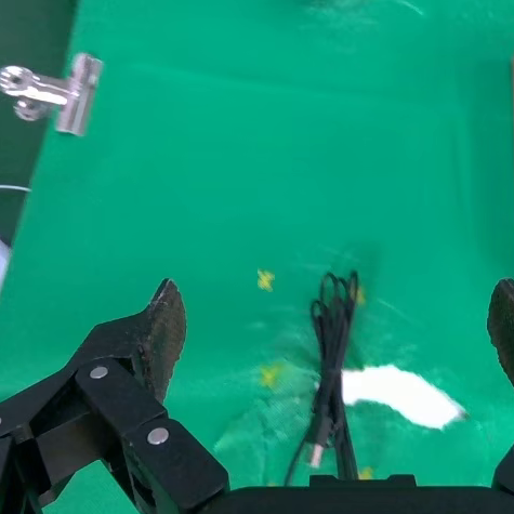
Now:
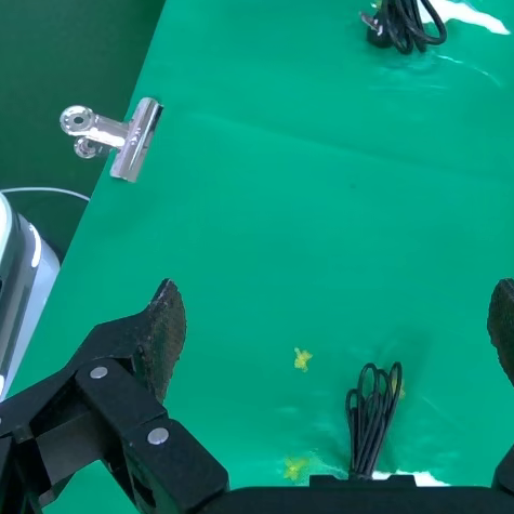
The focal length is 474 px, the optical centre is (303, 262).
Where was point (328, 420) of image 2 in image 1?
[295, 330]
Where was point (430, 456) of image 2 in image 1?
[392, 350]
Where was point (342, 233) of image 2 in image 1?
[289, 162]
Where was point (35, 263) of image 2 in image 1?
out of view
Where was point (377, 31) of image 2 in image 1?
out of view
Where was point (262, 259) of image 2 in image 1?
[216, 193]
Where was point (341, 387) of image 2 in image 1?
[304, 300]
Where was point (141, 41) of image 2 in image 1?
[70, 27]
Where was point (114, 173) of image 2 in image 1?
[61, 128]
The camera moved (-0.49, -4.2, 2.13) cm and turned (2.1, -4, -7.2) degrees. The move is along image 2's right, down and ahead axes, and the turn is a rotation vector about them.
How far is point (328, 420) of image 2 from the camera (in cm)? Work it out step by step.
Match in image 1: (295, 330)
Lens distortion: small
Without the rotation = (295, 330) rotated by (-2.1, 4, 7.2) degrees = (318, 348)
Shift in y = 348 - 420 = -72 px
Pixels from centre = 348 - 262 = 86 px
Depth = (focal length · move down - pixels from centre · move ahead) / shift = (474 · (-4.2) - 86 · 2.13) / (-72) = (-1990.8 - 183.18) / (-72) = -2173.98 / (-72) = 30.2 cm
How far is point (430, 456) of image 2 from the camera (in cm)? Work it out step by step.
Match in image 1: (392, 350)
Lens distortion: small
Without the rotation = (392, 350) rotated by (-2.1, 4, 7.2) degrees = (414, 382)
Shift in y = 382 - 456 = -74 px
Pixels from centre = 382 - 262 = 120 px
Depth = (focal length · move down - pixels from centre · move ahead) / shift = (474 · (-4.2) - 120 · 2.13) / (-74) = (-1990.8 - 255.6) / (-74) = -2246.4 / (-74) = 30.4 cm
